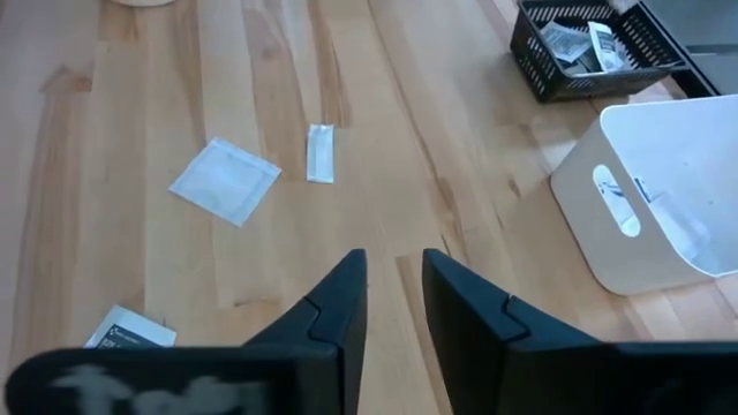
Question: Gripper yanks the plain white square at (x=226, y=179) sideways, camera view: which way does it go, left or right?
Answer: right

Question: Would cropping away the left half of the photo leave the plain white square in it?
Answer: no

